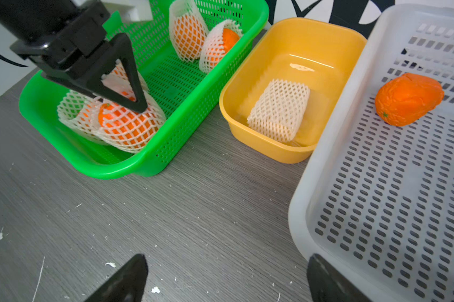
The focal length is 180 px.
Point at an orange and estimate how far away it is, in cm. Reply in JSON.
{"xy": [411, 94], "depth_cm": 23.6}
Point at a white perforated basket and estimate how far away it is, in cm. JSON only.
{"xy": [390, 209], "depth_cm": 23.4}
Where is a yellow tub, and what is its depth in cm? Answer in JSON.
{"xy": [307, 51], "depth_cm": 35.3}
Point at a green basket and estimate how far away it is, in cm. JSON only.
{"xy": [188, 97], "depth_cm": 22.8}
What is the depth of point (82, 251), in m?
0.263
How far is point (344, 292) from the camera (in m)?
0.070
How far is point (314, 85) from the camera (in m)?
0.335
